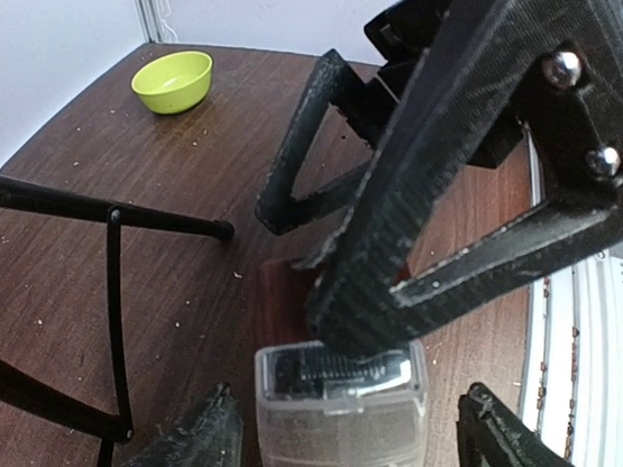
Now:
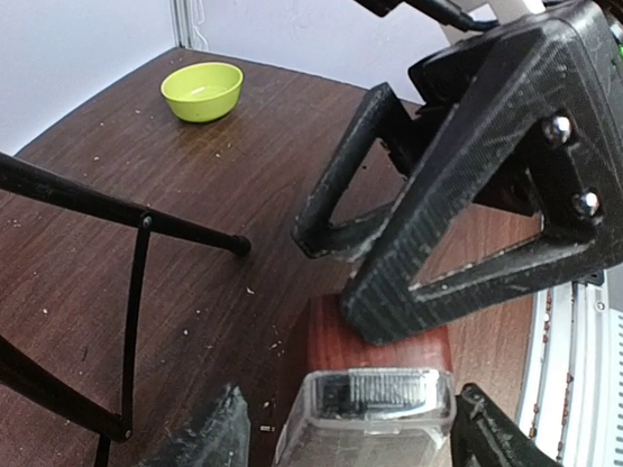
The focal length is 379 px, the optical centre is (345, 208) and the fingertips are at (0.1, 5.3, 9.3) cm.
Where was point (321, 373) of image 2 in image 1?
[270, 349]
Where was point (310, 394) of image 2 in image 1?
[260, 374]
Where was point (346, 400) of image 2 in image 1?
[297, 378]
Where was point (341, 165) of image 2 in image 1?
[295, 139]
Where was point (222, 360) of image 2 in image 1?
[216, 349]
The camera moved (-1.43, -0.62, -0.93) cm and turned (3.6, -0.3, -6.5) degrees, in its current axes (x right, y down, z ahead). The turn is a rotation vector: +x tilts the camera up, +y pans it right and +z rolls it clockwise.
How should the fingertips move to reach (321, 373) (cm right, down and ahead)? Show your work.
Match in image 1: (270, 349)
Lens distortion: small
Without the rotation = (270, 349) rotated by (-3.6, 0.3, 6.5) degrees = (253, 367)
Shift in x = 253 - 321 = -68 px
Pixels from centre = 253 - 345 = -92 px
Depth = (focal length * move right - pixels from centre * move ahead) / shift = (379 * (-1.43) - (-92) * (-0.93)) / (-68) = (-541.97 - 85.56) / (-68) = -627.53 / (-68) = 9.2 cm
Right of the camera ≈ -0.6 cm
Down from the camera ≈ 4.3 cm
From the fingertips = (right, down, depth) - fingertips = (-0.6, 4.3, 9.2) - (0.1, 5.3, 9.3) = (-0.7, -1.0, -0.1) cm
Is that point where the fingertips would close? yes
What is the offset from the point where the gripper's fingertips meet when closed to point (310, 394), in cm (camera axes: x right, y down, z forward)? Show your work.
Match in image 1: (260, 374)
Lens distortion: noticeable, but triangulation still works here
Without the rotation = (260, 374) rotated by (-3.6, 0.3, 6.5) degrees = (239, 392)
Shift in x = 239 - 310 = -71 px
Pixels from centre = 239 - 345 = -106 px
Depth = (focal length * move right - pixels from centre * move ahead) / shift = (379 * (-1.43) - (-106) * (-0.93)) / (-71) = (-541.97 - 98.58) / (-71) = -640.55 / (-71) = 9.0 cm
Right of the camera ≈ -0.9 cm
Down from the camera ≈ 4.8 cm
From the fingertips = (right, down, depth) - fingertips = (-0.9, 4.8, 9.0) - (0.1, 5.3, 9.3) = (-1.0, -0.5, -0.3) cm
Is that point where the fingertips would close? yes
